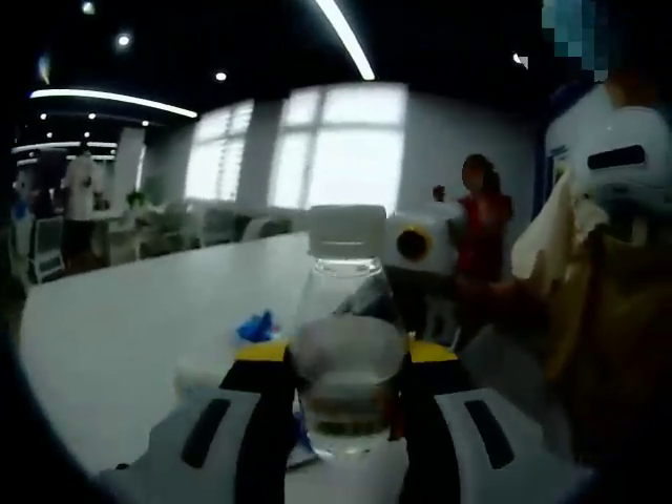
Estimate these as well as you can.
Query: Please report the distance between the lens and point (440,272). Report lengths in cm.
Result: It's 16.7 cm away.
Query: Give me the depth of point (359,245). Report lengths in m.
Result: 0.085 m from the camera.
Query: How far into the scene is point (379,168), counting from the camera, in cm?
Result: Depth: 238.1 cm.
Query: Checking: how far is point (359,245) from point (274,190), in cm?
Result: Approximately 301.2 cm.
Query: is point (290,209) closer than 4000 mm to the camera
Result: Yes.
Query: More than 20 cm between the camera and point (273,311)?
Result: Yes.
